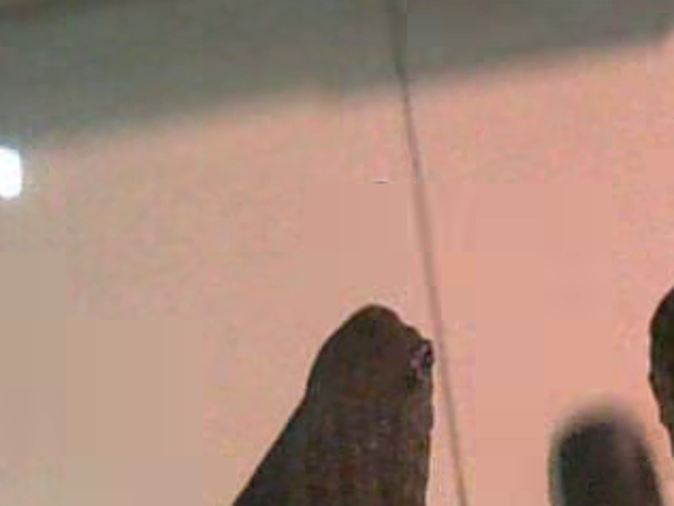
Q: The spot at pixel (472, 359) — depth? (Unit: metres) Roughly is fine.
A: It's roughly 0.64 metres from the lens.
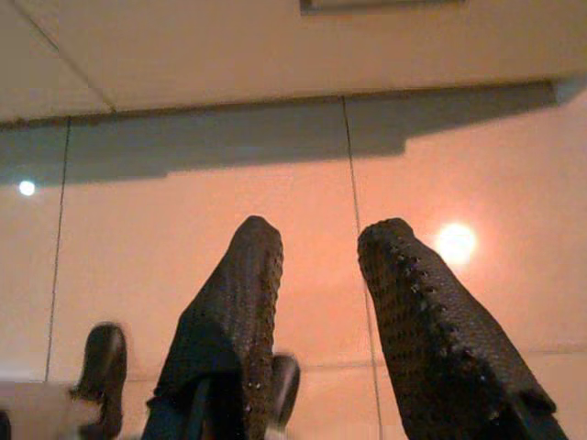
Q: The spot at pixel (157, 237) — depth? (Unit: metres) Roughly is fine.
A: It's roughly 0.69 metres from the lens.
